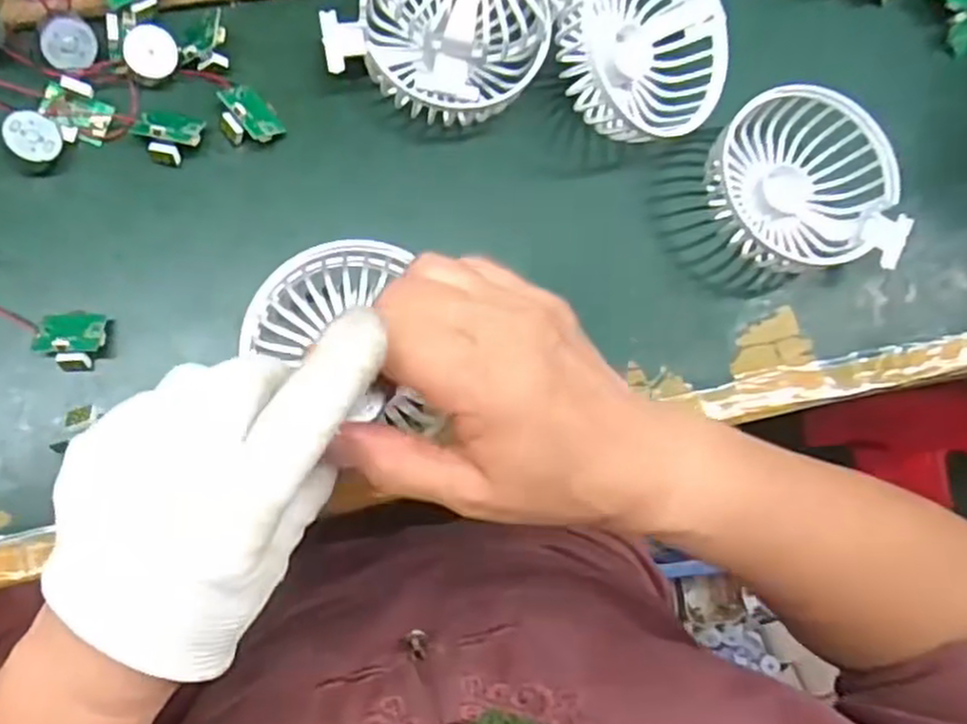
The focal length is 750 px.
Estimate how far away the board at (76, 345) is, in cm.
33.1
